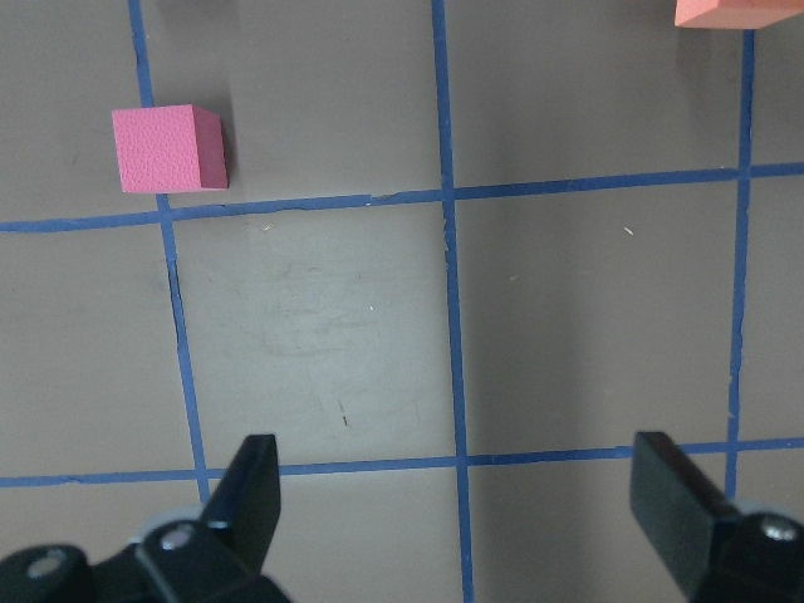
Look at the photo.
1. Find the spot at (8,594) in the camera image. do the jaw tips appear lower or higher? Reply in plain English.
The jaw tips are higher in the camera image.
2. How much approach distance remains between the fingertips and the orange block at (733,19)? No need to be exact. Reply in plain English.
The forward offset of the orange block at (733,19) from the gripper's fingertips along the tool axis is 12in.
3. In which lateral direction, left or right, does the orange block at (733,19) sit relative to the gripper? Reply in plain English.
Aligning the TCP with the orange block at (733,19) requires a shift to the right.
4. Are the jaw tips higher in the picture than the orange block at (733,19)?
No.
